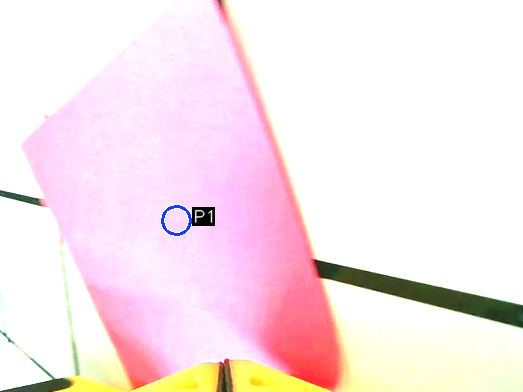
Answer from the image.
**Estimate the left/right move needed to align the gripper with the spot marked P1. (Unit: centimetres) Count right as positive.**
-1.3

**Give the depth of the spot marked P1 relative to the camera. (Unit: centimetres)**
11.3

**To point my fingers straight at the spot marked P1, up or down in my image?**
up

